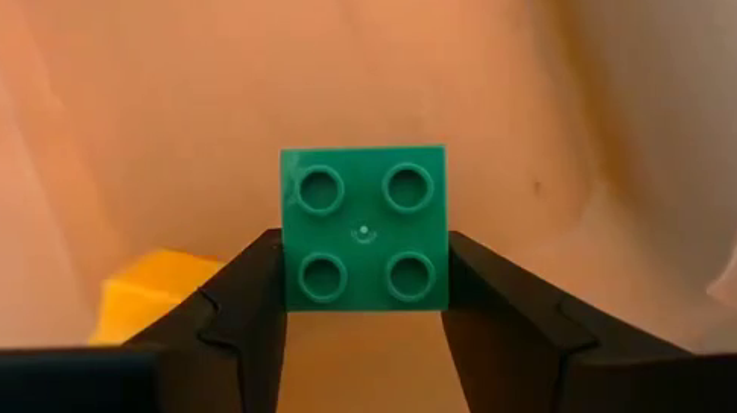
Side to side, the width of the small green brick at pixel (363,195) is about 3.1 cm.
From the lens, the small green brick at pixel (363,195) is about 9.2 cm away.
